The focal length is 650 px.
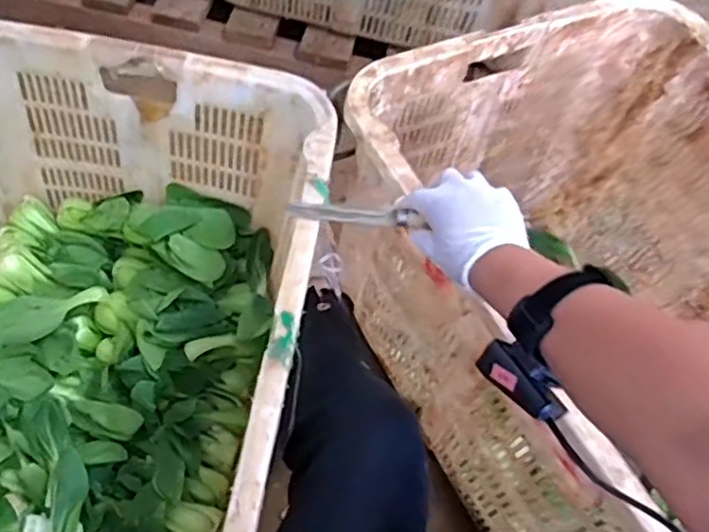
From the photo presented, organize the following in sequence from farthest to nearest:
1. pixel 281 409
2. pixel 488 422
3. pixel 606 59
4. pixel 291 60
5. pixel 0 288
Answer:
pixel 291 60 → pixel 606 59 → pixel 0 288 → pixel 488 422 → pixel 281 409

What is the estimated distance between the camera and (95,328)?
83.3cm

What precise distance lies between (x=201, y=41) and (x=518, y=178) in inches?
22.67

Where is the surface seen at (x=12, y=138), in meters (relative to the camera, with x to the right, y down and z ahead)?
(-0.457, -0.170, 0.823)

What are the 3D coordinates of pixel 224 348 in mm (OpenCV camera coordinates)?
(-170, 108, 814)

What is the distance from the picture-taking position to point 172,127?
80.7cm

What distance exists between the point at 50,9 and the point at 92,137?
18.28 inches

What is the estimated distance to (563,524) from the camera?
0.652 metres

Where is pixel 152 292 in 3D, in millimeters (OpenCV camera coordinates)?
(-278, 37, 855)

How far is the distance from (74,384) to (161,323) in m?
0.154

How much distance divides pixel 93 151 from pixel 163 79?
0.560 feet

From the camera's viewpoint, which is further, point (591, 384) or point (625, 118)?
point (625, 118)

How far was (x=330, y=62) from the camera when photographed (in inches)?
45.27

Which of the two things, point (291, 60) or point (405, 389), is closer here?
point (405, 389)

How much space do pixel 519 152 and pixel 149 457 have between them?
658 mm

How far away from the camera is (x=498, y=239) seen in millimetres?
560

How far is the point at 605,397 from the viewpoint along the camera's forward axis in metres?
0.421

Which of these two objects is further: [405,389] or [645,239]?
[645,239]

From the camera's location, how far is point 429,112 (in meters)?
0.866

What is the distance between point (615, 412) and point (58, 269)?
712 mm

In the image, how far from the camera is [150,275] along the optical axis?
2.855 feet

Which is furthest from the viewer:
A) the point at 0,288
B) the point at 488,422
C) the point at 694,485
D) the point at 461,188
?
the point at 0,288

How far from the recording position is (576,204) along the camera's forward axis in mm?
1096
